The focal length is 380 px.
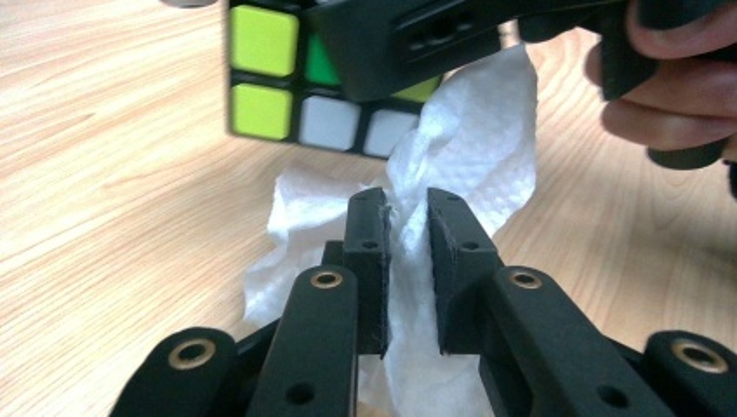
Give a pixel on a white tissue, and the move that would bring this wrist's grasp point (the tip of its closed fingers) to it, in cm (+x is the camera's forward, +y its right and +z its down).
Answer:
[470, 146], offset (-1.3, 1.7, -2.4)

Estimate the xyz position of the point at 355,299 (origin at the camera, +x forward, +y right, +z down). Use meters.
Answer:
(0.066, -0.002, 0.016)

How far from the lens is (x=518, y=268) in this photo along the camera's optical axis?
7.4cm

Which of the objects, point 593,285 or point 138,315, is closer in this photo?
point 138,315

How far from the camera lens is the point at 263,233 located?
0.170 m

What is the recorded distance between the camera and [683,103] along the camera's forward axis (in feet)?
0.399

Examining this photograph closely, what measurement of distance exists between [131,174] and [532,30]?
0.186m

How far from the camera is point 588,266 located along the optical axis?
0.178m

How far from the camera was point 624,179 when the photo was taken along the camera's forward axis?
0.223 metres

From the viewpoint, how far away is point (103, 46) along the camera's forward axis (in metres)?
0.259

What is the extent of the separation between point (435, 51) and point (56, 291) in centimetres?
16.1

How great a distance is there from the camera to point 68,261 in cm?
15.1

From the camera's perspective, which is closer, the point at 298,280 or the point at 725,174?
the point at 298,280

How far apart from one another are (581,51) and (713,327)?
263mm

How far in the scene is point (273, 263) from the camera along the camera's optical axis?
0.439 ft

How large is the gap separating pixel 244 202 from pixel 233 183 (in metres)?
0.014

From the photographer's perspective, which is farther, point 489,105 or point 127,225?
point 127,225

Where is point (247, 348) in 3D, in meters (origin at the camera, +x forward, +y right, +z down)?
(0.066, -0.021, 0.024)
